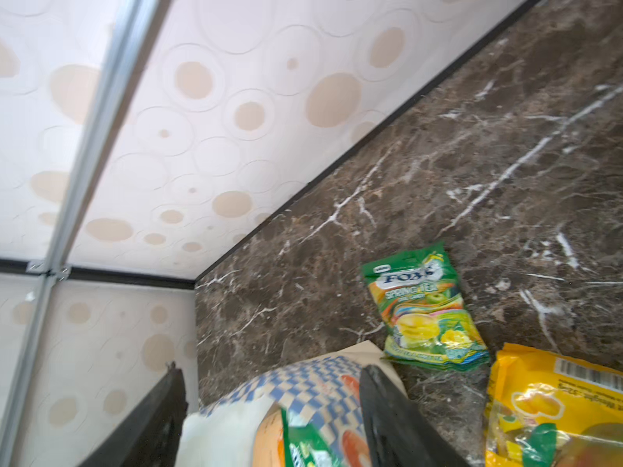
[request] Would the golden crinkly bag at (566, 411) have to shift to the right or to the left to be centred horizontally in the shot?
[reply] left
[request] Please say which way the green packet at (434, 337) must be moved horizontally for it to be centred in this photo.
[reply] left
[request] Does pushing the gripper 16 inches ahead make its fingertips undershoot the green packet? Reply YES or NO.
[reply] NO
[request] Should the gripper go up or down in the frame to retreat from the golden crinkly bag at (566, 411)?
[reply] up
